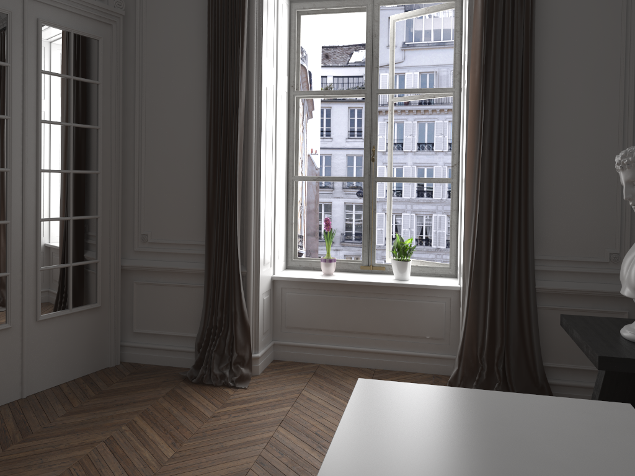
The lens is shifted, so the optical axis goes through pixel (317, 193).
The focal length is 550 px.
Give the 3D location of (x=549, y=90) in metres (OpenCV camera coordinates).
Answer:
(1.55, -0.69, 3.66)

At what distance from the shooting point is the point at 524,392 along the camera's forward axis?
3.56 meters

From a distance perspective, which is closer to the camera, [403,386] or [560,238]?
[403,386]

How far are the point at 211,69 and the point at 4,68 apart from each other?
52.9 inches

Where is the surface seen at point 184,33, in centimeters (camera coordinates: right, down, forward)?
(-103, -124, 424)

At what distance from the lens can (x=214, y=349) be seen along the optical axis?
4002 mm

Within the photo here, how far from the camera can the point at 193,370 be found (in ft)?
13.1

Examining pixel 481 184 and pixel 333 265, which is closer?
pixel 481 184

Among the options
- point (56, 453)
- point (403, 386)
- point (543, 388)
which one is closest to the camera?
point (403, 386)

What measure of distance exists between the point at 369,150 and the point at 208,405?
232 cm

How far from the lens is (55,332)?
382 centimetres

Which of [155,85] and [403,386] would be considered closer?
[403,386]

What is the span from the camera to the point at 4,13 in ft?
11.3

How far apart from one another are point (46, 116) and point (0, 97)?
1.08 feet

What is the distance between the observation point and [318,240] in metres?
7.57

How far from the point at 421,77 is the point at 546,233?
4067 mm

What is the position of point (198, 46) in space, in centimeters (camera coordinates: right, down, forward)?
(-91, -113, 421)

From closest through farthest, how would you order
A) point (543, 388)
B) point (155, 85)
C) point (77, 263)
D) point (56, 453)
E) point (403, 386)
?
point (403, 386)
point (56, 453)
point (543, 388)
point (77, 263)
point (155, 85)

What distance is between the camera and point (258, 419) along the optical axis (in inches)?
132

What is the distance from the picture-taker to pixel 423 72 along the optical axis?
7.31 m

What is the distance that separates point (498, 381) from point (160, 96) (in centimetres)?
319

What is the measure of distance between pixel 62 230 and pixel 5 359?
90cm

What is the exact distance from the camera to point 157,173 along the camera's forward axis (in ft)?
14.1
